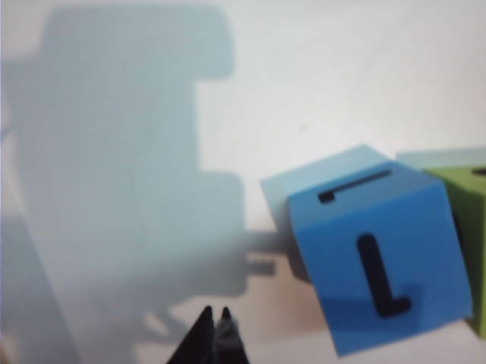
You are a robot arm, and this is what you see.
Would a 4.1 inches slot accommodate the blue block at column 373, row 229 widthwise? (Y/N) Y
